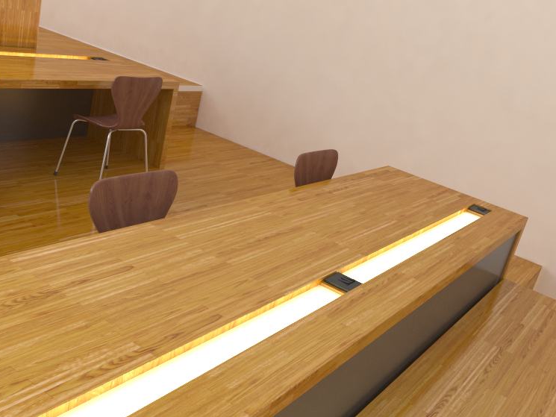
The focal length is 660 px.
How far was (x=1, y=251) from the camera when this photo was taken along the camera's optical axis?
2.89 meters

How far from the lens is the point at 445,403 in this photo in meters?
2.01

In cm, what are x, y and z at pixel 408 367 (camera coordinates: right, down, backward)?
(43, 53, -217)

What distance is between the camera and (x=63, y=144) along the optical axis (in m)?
4.56

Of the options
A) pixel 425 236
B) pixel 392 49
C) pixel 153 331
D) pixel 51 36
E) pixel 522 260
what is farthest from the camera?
pixel 51 36

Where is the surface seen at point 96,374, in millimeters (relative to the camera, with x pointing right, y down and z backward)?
(-340, 311, -1235)

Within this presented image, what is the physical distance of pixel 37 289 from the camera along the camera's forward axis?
1.47 meters

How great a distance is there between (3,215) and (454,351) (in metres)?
2.22

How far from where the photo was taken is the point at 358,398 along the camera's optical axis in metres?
1.86

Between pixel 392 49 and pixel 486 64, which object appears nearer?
pixel 486 64

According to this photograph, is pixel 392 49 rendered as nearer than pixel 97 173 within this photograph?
No

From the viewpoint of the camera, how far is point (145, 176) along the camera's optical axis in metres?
2.14

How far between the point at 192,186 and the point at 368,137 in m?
1.51

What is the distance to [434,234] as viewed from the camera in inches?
104

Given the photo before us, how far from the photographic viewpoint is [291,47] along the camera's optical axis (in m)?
5.33

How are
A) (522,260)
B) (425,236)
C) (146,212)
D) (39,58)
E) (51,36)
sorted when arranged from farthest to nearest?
(51,36), (522,260), (39,58), (425,236), (146,212)

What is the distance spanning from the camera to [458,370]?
2235 mm

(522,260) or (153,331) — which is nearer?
(153,331)

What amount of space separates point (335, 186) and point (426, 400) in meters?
1.12

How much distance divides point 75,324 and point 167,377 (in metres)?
0.23

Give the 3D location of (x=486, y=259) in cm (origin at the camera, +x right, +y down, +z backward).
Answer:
(86, 21, -271)

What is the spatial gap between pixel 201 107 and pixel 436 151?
2.20 meters

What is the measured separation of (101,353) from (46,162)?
308 cm
